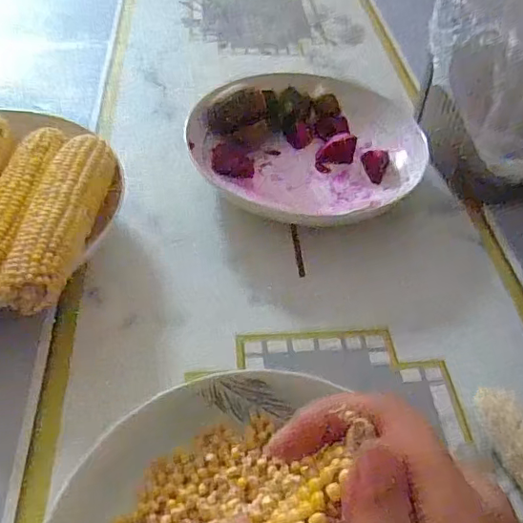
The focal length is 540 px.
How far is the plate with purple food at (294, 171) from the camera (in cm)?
48.0
